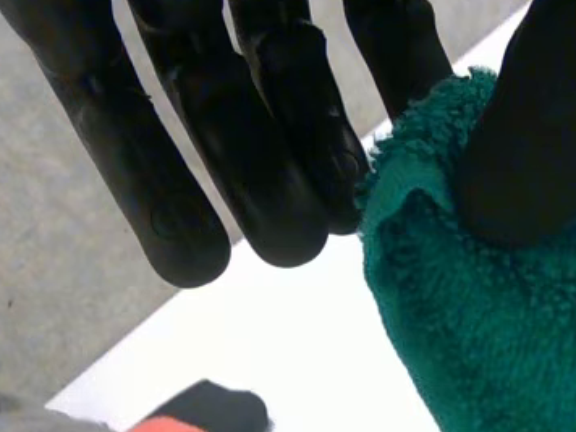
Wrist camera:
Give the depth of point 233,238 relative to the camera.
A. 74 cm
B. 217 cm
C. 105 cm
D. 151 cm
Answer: A. 74 cm
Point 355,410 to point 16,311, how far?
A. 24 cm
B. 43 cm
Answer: B. 43 cm
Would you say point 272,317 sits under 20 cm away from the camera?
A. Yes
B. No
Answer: B. No
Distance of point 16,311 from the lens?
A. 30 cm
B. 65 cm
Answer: B. 65 cm
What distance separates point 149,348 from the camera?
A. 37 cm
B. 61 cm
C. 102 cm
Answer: B. 61 cm
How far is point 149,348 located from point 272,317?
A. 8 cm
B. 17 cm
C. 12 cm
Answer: B. 17 cm
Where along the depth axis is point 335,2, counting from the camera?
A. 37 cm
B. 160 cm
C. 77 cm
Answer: C. 77 cm
